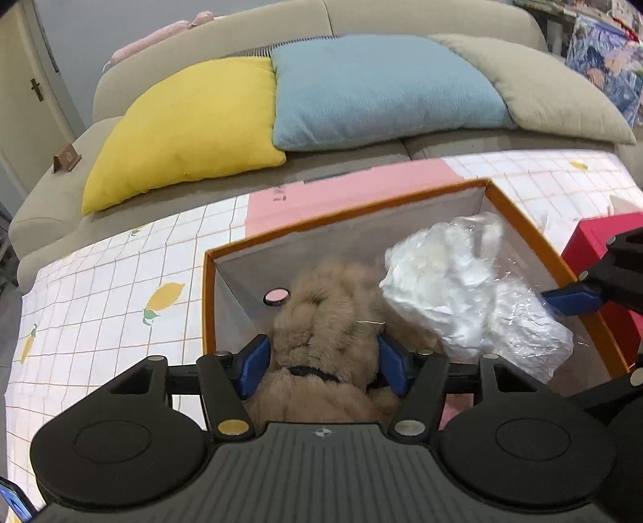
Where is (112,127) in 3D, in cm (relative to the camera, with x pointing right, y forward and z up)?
(-70.3, 73.7, 47.1)

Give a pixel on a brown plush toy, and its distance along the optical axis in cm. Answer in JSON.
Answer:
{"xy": [326, 322], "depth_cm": 12.9}

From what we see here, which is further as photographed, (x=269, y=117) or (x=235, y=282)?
(x=269, y=117)

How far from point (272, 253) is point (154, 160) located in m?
0.362

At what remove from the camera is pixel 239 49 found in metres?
0.803

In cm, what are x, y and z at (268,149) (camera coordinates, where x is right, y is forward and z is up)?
(-8.0, 41.2, 17.4)

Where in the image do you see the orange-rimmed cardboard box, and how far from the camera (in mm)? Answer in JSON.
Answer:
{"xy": [527, 225], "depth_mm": 165}

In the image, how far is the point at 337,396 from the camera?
0.373 feet

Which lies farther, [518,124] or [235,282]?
[518,124]

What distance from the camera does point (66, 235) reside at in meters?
0.497

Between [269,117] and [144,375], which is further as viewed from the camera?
[269,117]

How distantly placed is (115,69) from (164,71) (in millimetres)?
263

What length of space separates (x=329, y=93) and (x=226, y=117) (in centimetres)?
16.7

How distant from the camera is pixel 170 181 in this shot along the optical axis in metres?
0.434

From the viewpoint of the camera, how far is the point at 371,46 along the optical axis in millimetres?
484

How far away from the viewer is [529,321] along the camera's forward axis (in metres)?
0.114

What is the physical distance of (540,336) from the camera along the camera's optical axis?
0.364ft

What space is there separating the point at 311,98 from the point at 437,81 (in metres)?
0.214

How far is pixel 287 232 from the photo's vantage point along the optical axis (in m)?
0.191
